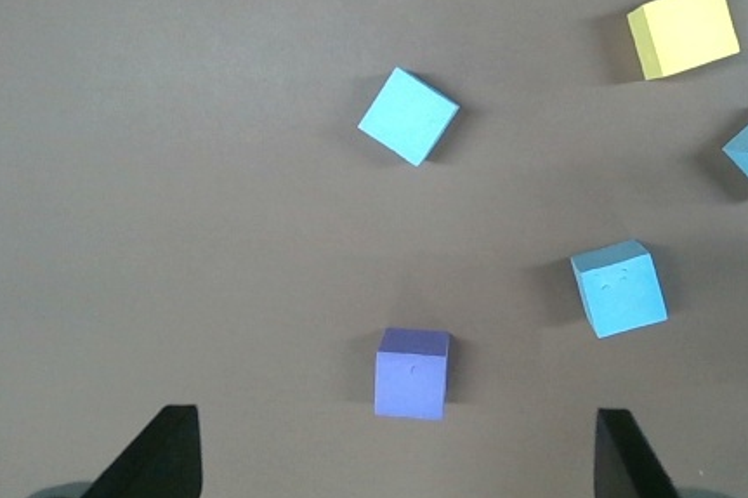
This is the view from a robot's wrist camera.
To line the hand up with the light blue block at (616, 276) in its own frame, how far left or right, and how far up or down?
15.7 cm to the right and 4.2 cm down.

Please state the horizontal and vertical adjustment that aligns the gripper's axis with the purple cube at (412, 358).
1.4 cm to the left and 11.7 cm down.

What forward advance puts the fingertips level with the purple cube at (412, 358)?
About 40.8 cm.

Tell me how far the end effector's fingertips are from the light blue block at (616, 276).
42.5 cm.

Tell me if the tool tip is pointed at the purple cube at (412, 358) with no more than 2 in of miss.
No.

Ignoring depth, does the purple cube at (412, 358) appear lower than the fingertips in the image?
No.

